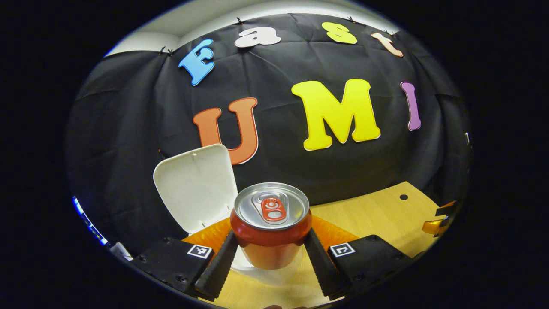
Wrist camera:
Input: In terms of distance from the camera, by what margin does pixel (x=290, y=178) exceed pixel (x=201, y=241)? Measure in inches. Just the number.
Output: 18.4
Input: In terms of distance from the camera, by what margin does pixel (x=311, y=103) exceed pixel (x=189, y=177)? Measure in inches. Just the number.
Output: 9.5
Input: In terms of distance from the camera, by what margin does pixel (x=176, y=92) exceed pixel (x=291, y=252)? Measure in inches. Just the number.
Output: 16.2
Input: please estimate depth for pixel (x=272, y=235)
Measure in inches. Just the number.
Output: 3.2
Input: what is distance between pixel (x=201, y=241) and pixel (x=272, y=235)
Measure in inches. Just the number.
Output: 2.3
